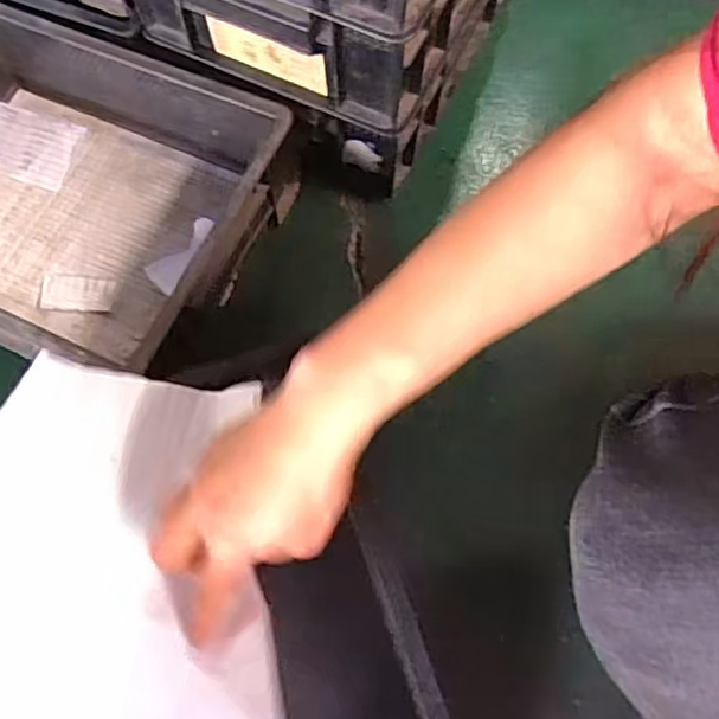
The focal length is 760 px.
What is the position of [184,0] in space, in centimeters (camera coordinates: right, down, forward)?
(-12.9, -26.3, 51.6)

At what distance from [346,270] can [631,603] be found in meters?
0.448

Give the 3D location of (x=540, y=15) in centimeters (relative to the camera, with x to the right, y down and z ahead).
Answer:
(19.2, -36.5, 75.0)

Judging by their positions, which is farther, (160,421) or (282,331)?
(282,331)

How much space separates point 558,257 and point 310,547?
7.28 inches

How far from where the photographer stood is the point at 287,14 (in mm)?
489

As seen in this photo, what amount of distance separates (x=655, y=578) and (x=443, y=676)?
34.4cm

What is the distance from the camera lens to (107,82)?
64.3cm

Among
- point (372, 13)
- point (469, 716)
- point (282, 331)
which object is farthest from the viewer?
point (282, 331)

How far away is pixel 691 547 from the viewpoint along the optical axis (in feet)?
0.802

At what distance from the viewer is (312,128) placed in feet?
1.972

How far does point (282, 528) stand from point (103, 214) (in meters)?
0.413

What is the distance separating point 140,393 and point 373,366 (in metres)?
0.208

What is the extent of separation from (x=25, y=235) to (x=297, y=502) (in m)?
0.438

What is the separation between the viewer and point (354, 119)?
57.1cm

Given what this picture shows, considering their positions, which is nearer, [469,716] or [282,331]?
[469,716]

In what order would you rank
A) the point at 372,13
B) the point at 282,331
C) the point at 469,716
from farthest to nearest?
the point at 282,331, the point at 469,716, the point at 372,13

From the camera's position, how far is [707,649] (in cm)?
23.8

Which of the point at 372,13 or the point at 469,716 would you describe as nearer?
the point at 372,13

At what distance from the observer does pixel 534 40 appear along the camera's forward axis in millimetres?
747

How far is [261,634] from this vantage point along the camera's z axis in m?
0.430

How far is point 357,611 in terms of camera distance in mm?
580

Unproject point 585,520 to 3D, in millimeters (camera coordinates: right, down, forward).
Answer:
(81, 54, 288)
